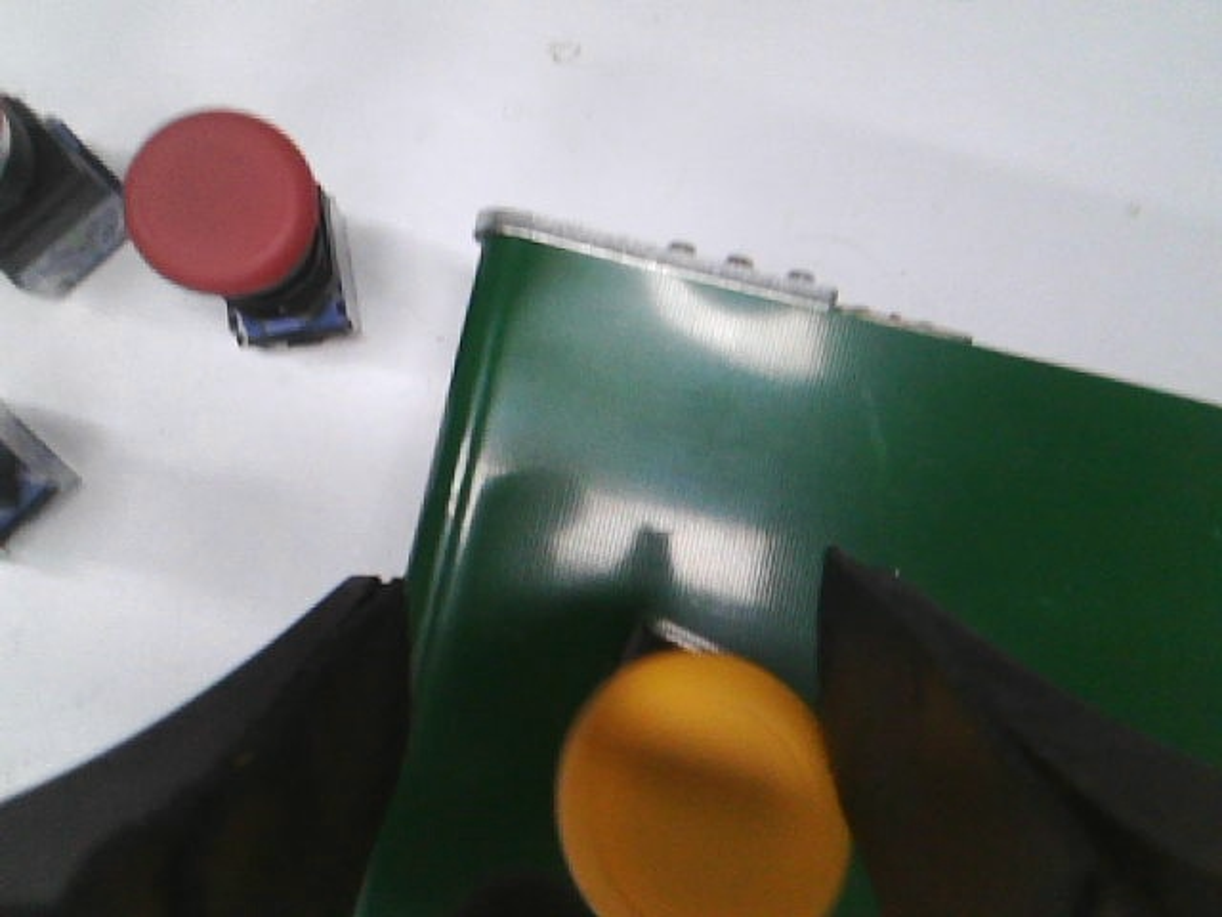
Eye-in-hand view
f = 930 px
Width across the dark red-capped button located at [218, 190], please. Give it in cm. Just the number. 3.8
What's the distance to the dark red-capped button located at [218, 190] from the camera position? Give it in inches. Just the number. 7.8
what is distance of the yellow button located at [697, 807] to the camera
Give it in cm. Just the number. 11.9
